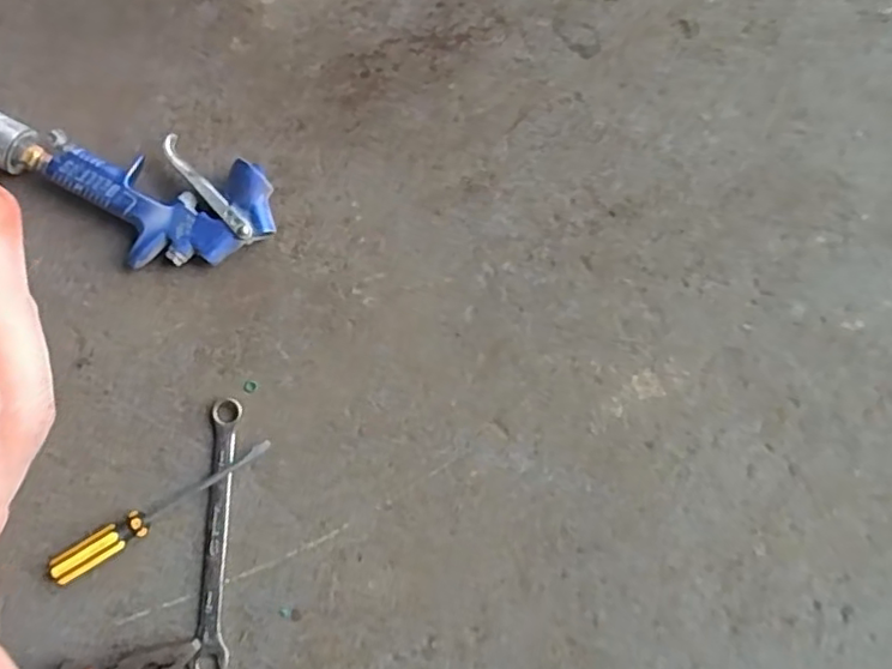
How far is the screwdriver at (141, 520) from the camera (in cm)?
49.5
